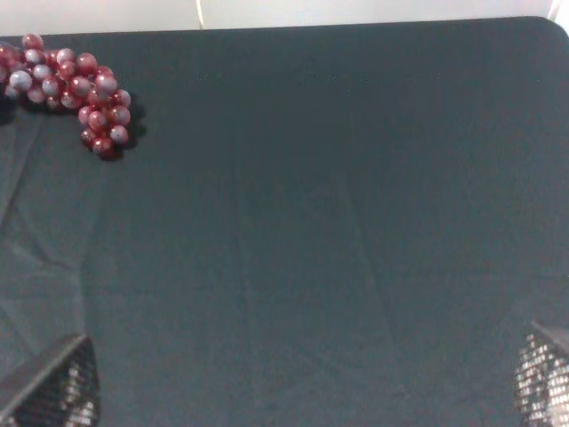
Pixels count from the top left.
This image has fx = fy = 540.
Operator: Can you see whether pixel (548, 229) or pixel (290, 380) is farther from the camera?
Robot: pixel (548, 229)
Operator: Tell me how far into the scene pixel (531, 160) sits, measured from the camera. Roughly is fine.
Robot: 52 cm
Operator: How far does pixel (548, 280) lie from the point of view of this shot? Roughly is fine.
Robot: 43 cm
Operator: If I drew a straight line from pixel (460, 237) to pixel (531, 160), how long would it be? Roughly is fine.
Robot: 13 cm
